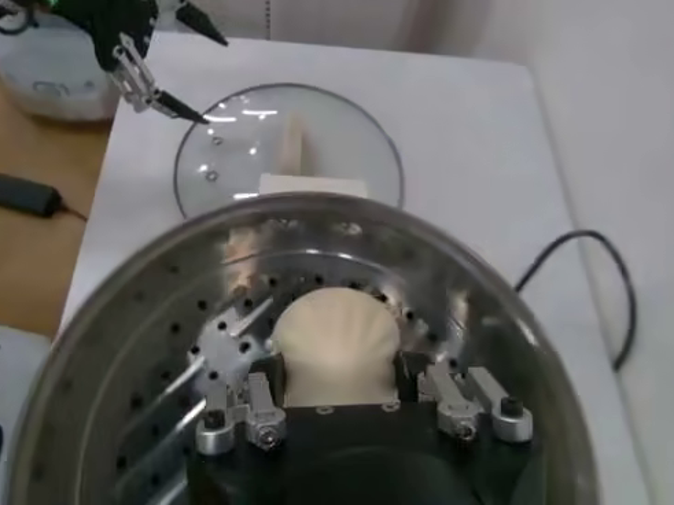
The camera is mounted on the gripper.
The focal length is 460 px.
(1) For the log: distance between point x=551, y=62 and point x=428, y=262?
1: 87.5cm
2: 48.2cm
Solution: 2
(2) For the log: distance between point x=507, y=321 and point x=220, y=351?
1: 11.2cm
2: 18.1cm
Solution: 2
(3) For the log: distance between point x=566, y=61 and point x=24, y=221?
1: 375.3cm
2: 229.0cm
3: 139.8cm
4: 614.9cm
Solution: 3
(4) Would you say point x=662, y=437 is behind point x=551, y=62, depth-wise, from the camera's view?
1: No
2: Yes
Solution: 1
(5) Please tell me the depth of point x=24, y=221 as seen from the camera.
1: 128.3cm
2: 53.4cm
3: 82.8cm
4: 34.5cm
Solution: 1
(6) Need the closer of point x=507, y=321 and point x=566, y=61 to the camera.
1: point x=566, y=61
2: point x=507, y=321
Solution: 2
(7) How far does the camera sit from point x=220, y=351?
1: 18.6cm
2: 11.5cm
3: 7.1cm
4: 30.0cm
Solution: 4
